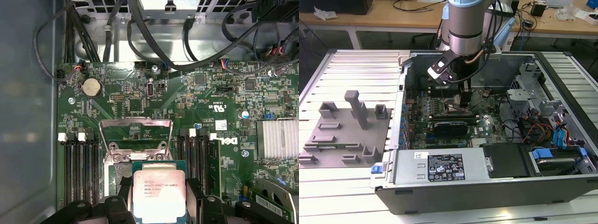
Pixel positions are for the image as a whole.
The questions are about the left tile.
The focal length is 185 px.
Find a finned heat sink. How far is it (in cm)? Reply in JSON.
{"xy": [278, 139], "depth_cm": 20.3}
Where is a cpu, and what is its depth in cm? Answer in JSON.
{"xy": [159, 191], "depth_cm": 14.5}
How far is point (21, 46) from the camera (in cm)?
15.5
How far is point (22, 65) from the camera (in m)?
0.16
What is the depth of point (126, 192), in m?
0.12
